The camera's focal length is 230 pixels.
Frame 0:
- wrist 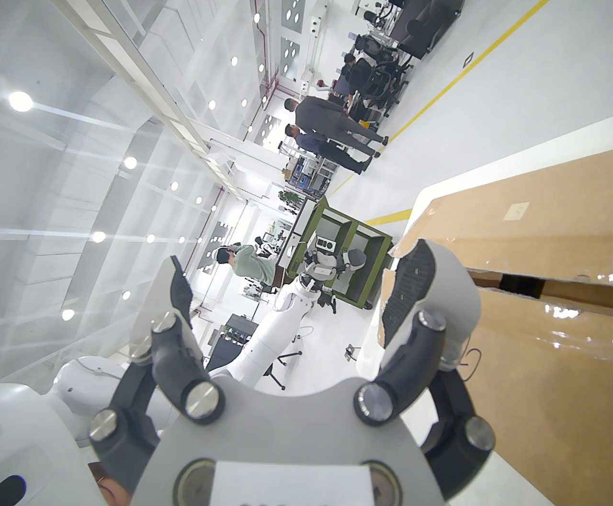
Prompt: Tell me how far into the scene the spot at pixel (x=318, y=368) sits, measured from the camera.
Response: 238 cm

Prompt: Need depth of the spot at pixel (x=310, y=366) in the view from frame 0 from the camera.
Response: 260 cm

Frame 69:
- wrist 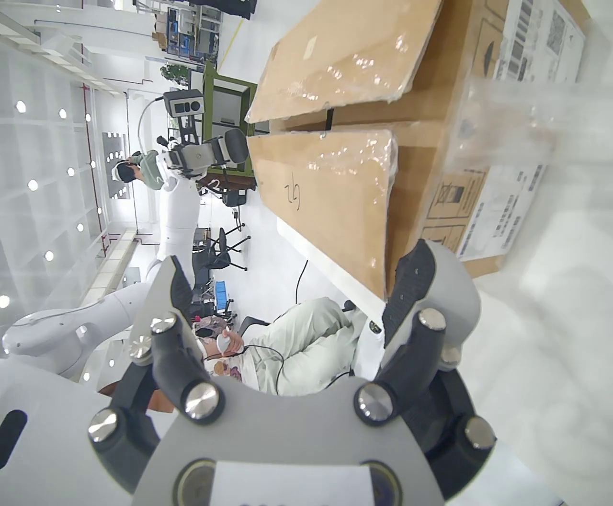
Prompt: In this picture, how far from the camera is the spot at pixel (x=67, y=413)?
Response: 27 cm

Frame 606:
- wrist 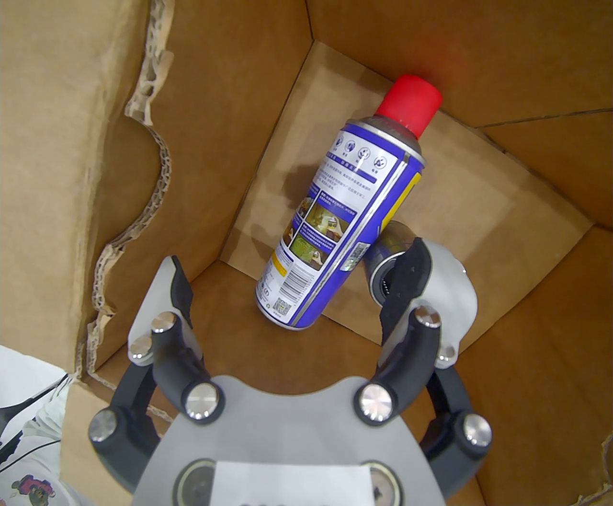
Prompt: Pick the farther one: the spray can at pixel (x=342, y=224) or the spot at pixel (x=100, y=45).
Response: the spray can at pixel (x=342, y=224)

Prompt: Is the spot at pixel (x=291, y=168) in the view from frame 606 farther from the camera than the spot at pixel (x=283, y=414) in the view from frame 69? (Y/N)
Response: Y

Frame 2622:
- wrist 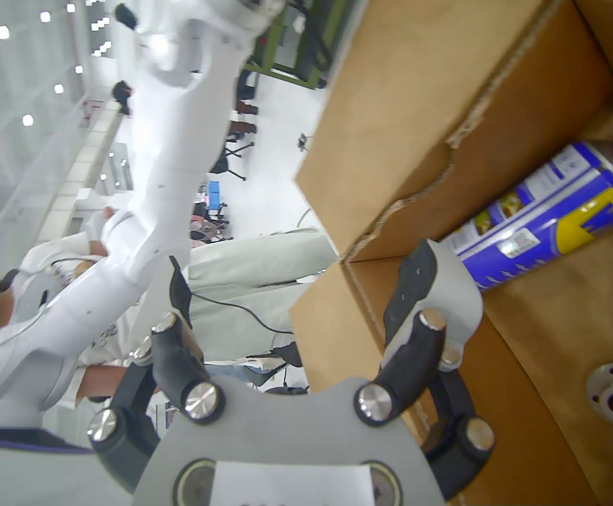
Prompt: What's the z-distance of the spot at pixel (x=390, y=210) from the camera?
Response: 18 cm

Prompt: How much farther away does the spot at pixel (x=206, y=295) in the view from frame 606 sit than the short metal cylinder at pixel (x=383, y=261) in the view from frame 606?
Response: 5 cm

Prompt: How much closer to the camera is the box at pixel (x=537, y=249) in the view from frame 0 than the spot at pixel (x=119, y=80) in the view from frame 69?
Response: 480 cm

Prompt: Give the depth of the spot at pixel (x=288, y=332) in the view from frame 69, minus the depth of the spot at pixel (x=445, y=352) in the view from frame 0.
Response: 90 cm

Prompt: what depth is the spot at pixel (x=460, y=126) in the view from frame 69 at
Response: 12 cm

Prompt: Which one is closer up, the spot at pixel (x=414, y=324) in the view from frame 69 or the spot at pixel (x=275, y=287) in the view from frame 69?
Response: the spot at pixel (x=414, y=324) in the view from frame 69

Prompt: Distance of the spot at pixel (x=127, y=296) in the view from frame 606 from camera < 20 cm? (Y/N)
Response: Y

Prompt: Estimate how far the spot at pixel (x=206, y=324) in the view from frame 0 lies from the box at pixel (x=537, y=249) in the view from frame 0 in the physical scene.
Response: 685 cm

